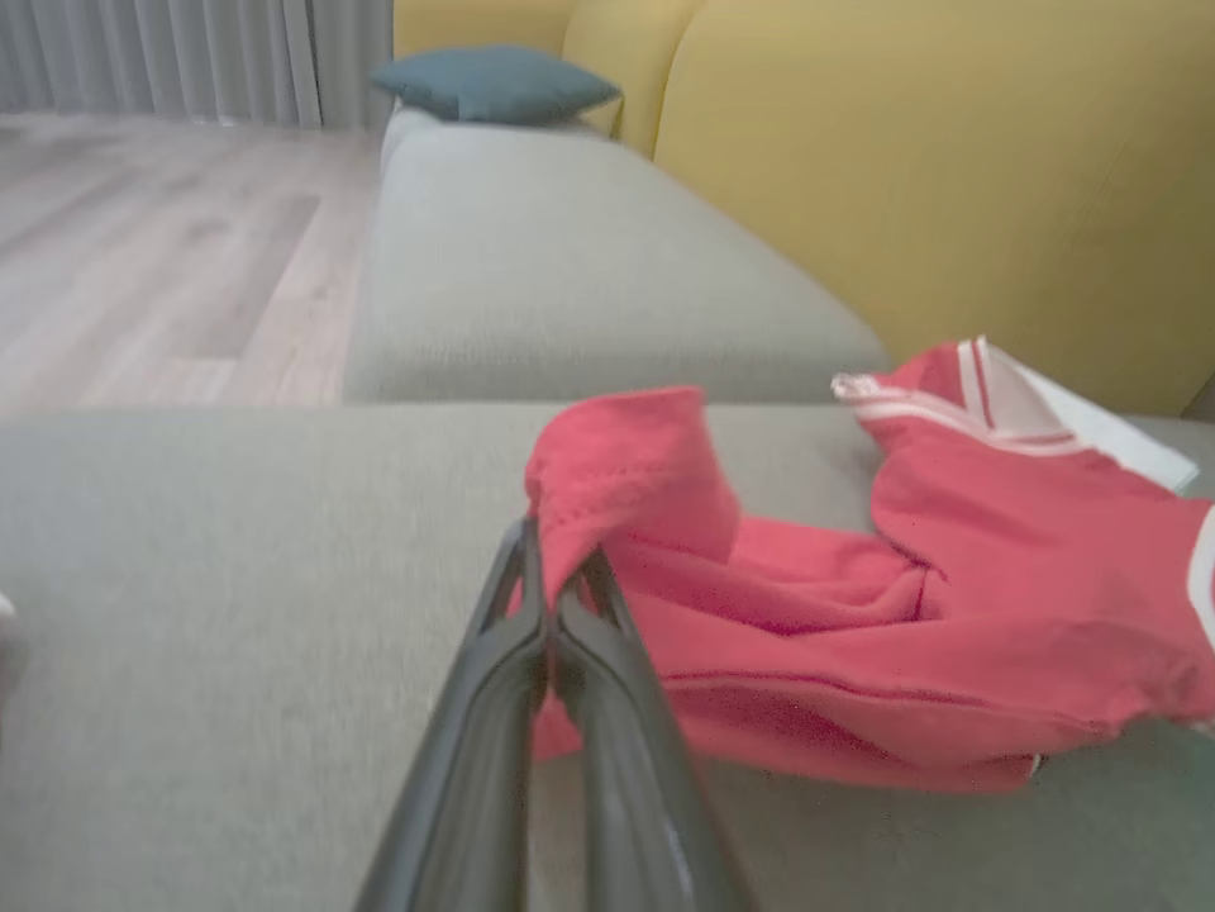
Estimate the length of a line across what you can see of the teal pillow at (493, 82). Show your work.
Real span ≈ 63.1 cm
Edges: (372, 75), (618, 91)
Span in the image = √((618 - 372)² + (91 - 75)²) = 247 px
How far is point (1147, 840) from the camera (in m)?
0.20
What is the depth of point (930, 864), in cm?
18.8
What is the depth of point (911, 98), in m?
0.68
